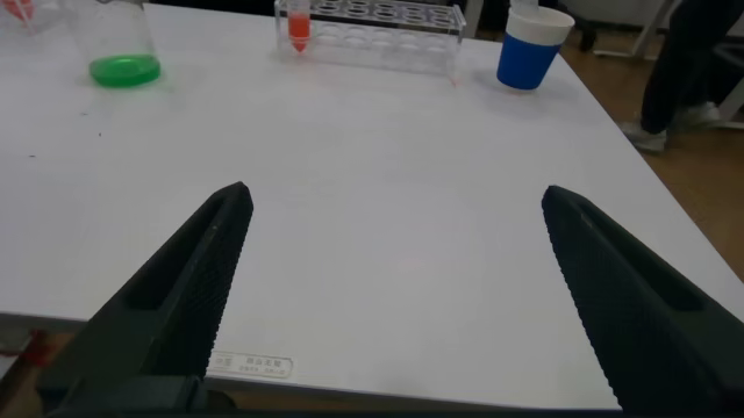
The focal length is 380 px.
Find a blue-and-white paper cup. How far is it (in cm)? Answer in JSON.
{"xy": [538, 29], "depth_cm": 43.4}
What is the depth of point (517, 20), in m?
0.443
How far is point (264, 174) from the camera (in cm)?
33.6
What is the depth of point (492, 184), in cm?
35.5
